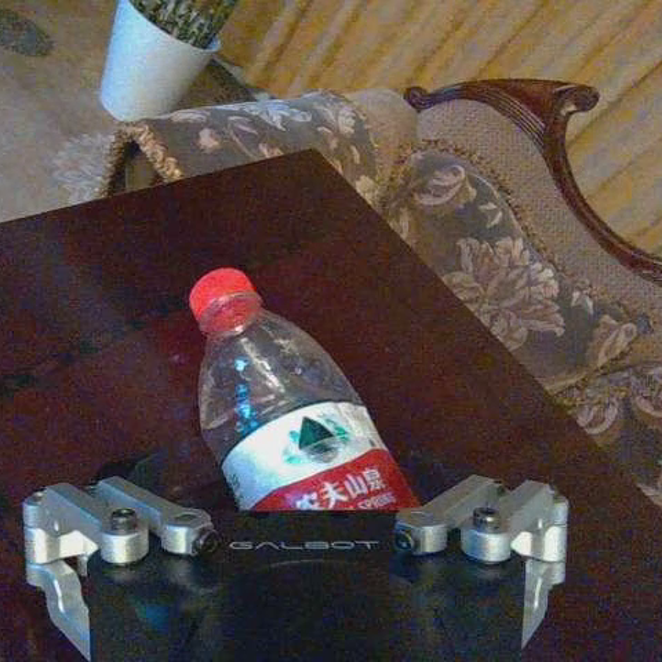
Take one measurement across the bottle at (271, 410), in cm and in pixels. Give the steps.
True span ≈ 6.3 cm
Endpoints: (208, 447), (340, 372)
Span in pixels = √((340 − 208)² + (447 − 372)²) = 152 px
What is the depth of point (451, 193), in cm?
124.7
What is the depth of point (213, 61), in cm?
233.2
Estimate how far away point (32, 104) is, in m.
1.612
